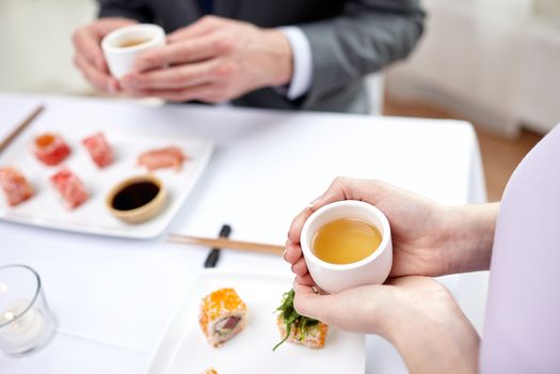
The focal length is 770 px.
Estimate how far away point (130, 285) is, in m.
0.816
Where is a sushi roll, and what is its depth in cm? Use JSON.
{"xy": [299, 326], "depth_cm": 72.5}
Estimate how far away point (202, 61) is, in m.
0.940
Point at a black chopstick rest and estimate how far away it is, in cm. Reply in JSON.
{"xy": [217, 250], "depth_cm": 83.3}
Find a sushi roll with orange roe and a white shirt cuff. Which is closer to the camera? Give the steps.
Sushi roll with orange roe: pixel (222, 315), depth ≈ 73.2 cm
White shirt cuff: pixel (299, 62), depth ≈ 98.3 cm
Comparison: 73.2 < 98.3
Closer to the camera: sushi roll with orange roe
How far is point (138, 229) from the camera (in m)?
0.865
